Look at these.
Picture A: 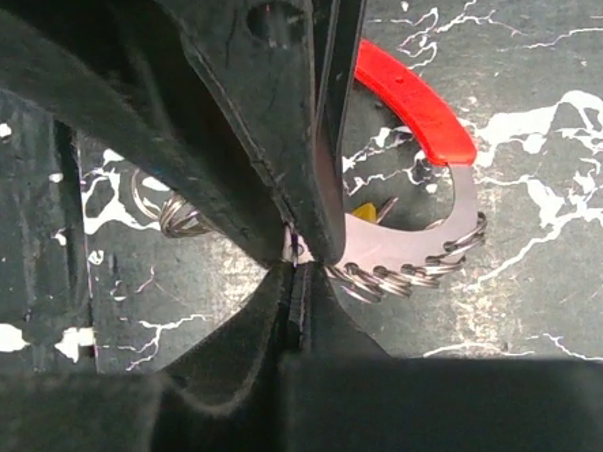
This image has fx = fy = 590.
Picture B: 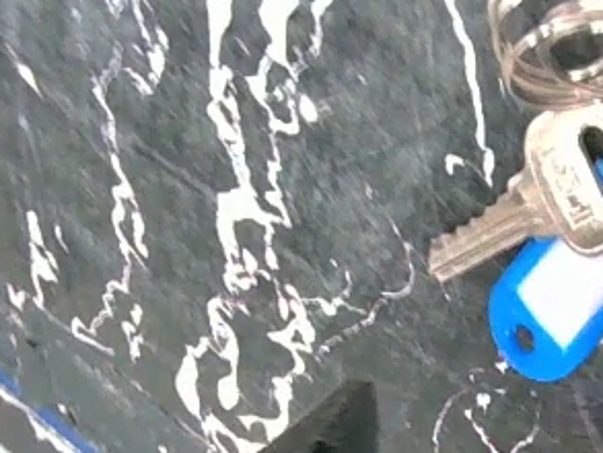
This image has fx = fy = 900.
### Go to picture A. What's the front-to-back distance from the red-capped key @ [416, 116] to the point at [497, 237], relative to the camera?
3.9cm

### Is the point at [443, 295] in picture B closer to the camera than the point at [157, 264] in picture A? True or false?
true

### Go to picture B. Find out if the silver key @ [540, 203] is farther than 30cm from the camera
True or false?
false

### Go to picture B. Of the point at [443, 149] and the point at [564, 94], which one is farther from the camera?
the point at [443, 149]

